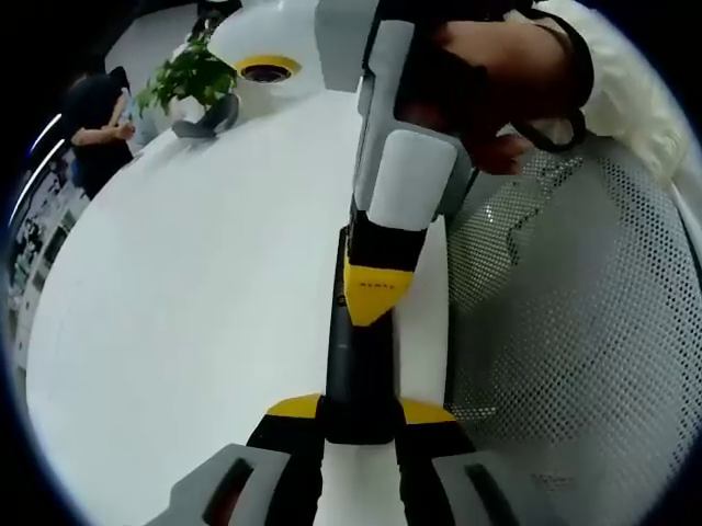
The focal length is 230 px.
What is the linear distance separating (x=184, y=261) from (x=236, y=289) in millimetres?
82

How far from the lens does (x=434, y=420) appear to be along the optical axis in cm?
8.0

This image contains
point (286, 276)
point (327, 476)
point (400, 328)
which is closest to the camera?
point (327, 476)

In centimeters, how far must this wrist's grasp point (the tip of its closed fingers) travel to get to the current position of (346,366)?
0.7

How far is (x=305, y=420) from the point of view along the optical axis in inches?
2.97

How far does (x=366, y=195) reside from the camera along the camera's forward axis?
0.07 m

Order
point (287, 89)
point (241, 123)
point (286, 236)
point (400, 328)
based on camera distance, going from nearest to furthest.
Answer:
point (400, 328), point (286, 236), point (241, 123), point (287, 89)

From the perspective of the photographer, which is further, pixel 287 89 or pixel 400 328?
pixel 287 89

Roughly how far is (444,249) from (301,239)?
122 millimetres

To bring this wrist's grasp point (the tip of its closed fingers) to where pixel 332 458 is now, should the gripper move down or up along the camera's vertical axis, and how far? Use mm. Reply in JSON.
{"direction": "down", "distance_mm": 53}

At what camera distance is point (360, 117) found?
1.198 ft

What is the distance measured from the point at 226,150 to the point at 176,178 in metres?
0.10

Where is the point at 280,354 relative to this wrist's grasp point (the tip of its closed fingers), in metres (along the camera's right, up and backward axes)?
(-0.051, 0.002, -0.016)

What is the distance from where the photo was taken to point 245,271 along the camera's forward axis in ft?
0.57

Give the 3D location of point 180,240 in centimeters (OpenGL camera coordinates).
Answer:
(-20.1, 4.4, -19.4)

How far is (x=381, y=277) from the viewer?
0.09 metres

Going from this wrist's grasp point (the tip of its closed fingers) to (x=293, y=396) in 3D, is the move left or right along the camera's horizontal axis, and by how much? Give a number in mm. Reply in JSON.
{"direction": "left", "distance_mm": 40}

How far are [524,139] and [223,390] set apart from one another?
8.89 inches

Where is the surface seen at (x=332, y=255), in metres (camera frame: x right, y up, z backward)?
(-0.024, 0.020, -0.182)

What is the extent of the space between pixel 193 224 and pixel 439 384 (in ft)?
0.93

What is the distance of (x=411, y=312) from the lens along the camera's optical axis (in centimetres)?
15.7

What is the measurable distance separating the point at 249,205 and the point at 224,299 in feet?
0.37

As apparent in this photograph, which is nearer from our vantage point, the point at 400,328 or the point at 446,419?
the point at 446,419

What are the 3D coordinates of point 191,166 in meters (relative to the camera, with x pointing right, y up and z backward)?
(-0.309, 0.207, -0.294)

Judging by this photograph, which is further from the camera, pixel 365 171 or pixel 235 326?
pixel 235 326

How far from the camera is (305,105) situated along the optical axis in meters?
0.44

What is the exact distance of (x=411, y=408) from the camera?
9.3 cm
